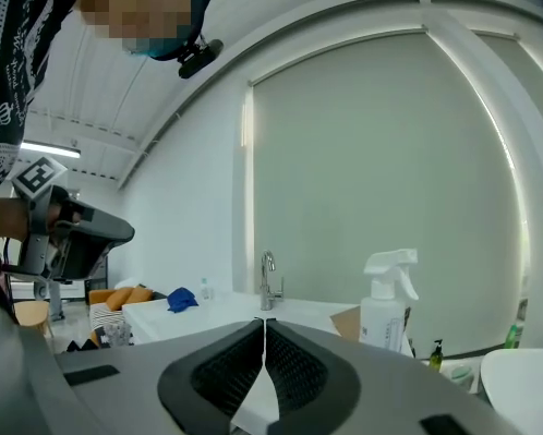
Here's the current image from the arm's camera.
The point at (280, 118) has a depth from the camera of 111 cm.
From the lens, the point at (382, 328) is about 15 cm away.
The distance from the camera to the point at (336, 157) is 85 cm.
